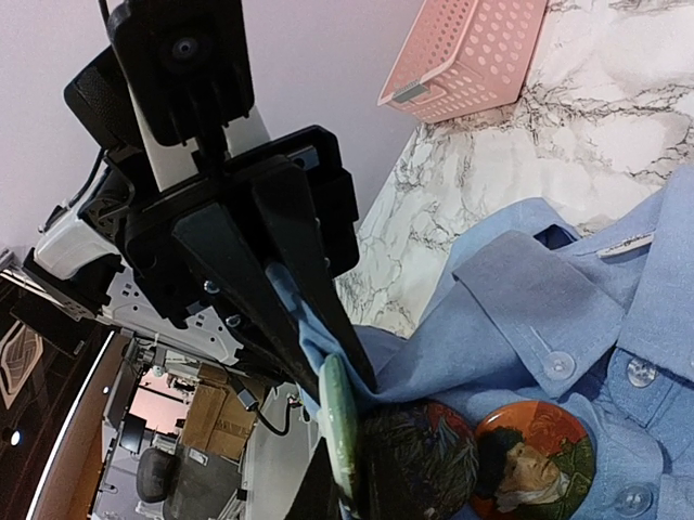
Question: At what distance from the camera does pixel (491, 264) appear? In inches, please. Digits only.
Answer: 6.4

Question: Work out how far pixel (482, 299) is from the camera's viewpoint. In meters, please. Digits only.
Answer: 0.149

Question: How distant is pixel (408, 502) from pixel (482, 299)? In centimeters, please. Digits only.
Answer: 10.3

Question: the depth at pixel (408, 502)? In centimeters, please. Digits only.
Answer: 6.1

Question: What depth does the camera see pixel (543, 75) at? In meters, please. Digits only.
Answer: 0.287

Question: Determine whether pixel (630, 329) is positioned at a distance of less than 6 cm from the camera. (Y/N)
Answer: N

